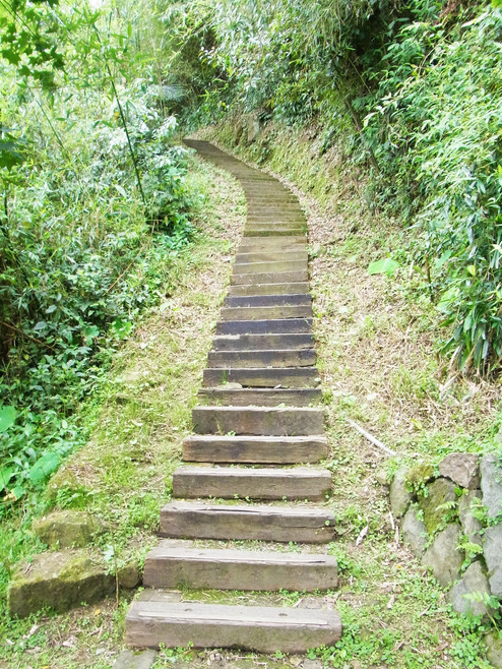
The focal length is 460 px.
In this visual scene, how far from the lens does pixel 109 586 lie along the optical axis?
2.86 m

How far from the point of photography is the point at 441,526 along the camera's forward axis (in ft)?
8.86

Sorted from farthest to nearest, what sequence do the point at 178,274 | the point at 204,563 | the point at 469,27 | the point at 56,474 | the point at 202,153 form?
the point at 202,153, the point at 178,274, the point at 469,27, the point at 56,474, the point at 204,563

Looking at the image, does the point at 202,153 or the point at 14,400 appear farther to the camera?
the point at 202,153

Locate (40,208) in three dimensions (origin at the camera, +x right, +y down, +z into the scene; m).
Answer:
(-2.46, -1.46, 5.55)

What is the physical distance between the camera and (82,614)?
278 cm

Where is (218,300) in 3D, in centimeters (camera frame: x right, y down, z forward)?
(-41, -43, 601)

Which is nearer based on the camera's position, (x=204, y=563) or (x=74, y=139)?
(x=204, y=563)

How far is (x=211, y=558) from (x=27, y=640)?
1.15 metres

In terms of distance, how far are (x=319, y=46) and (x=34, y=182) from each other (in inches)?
160

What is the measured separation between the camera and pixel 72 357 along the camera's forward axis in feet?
16.8

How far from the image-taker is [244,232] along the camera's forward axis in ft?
25.3

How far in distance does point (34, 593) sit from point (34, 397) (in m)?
2.28

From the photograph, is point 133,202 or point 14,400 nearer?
point 14,400

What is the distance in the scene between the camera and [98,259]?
228 inches

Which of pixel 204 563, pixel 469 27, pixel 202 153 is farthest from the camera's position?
pixel 202 153

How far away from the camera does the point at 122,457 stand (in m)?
3.77

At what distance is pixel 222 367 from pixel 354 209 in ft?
11.9

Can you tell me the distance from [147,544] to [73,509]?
61 centimetres

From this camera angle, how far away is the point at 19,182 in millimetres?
4477

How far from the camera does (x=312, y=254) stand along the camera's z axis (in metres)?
6.64

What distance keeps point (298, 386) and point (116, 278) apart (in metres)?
2.93

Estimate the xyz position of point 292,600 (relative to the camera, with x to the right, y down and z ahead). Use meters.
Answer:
(0.26, 1.65, 2.77)
